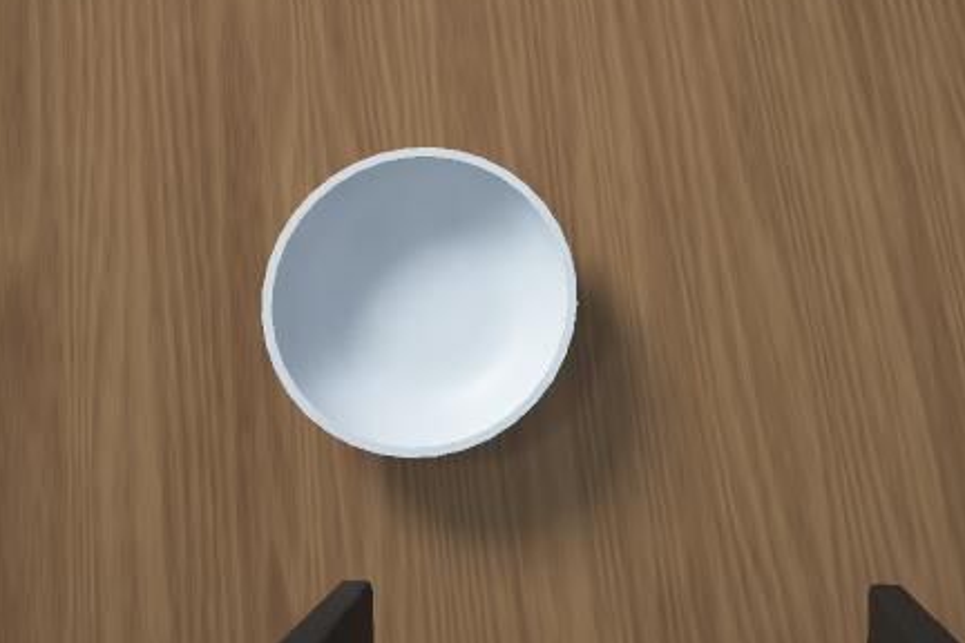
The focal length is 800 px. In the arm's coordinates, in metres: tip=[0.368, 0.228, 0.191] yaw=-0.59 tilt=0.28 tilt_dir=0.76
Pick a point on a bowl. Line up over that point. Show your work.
Bowl: pixel (418, 302)
Spot straight below the gripper: (596, 528)
Gap right in the picture: about -0.060 m
Gap up in the picture: about 0.074 m
Picture right, in the arm's axes = (cos(yaw), sin(yaw)) = (cos(-0.59), sin(-0.59)) = (0.831, -0.556)
Picture up, in the arm's axes = (-sin(yaw), cos(yaw)) = (0.556, 0.831)
Move = gap right * picture right + gap up * picture up = -0.060 * (0.831, -0.556) + 0.074 * (0.556, 0.831) = (-0.009, 0.095) m
Goal = tip + move = (0.368, 0.228) + (-0.009, 0.095) = (0.359, 0.323) m
Distance to move = sqrt((-0.009)^2 + 0.095^2) = 0.095 m
Lined up before the move (within 0.02 m)? 0.095 >= 0.02, so no
